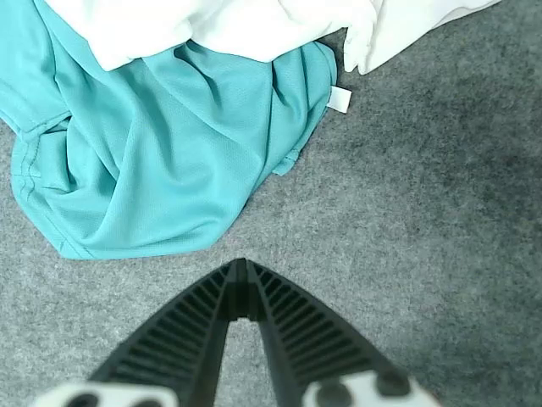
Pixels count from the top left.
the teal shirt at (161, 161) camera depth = 22.3 cm
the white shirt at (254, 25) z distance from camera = 19.6 cm
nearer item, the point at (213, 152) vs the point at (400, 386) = the point at (400, 386)
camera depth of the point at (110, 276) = 25.7 cm
